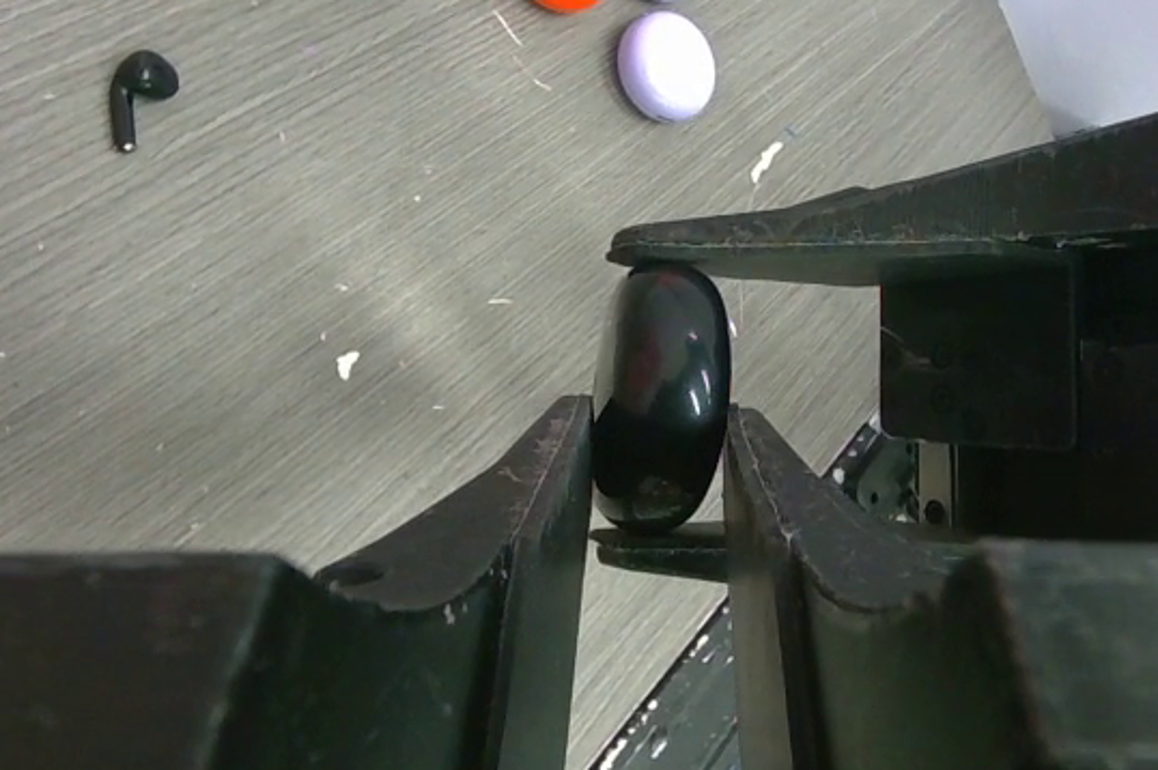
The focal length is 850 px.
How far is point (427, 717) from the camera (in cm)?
5.6
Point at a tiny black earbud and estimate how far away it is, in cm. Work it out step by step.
Position in the image: (145, 76)
Edge pixels: (112, 127), (163, 57)
Apparent size = sqrt((163 - 112)**2 + (127 - 57)**2) = 87 px
Actual size ~ 2.7 cm
Depth = focal length * actual size / apparent size = 850 * 2.7 / 87 = 26.4 cm
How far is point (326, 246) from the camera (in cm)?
29.5
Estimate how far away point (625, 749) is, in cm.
35.2
